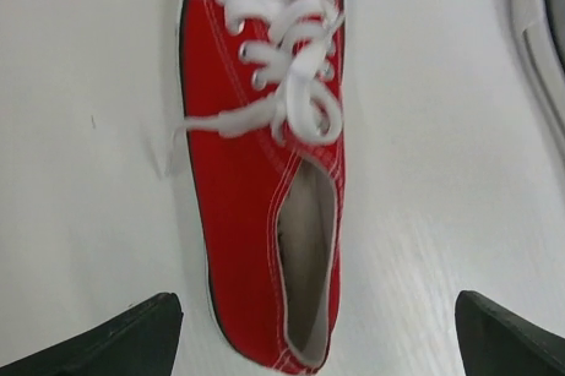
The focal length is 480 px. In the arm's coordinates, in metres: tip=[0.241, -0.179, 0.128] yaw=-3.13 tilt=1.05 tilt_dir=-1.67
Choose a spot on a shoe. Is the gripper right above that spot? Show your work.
Shoe: pixel (261, 43)
Going straight down, the gripper lands at: (293, 310)
Error right in the picture ≈ -0.016 m
Error up in the picture ≈ 0.124 m
Picture right, in the arm's axes = (cos(yaw), sin(yaw)) = (cos(-3.13), sin(-3.13)) = (-1.000, -0.012)
Picture up, in the arm's axes = (-sin(yaw), cos(yaw)) = (0.012, -1.000)
Move = error right · picture right + error up · picture up = -0.016 · (-1.000, -0.012) + 0.124 · (0.012, -1.000) = (0.017, -0.124) m
New position = tip + move = (0.241, -0.179) + (0.017, -0.124) = (0.258, -0.303) m
Length of the move = √(0.017² + (-0.124)²) = 0.125 m
Lined up (within 0.02 m)? 0.125 ≥ 0.02, so no
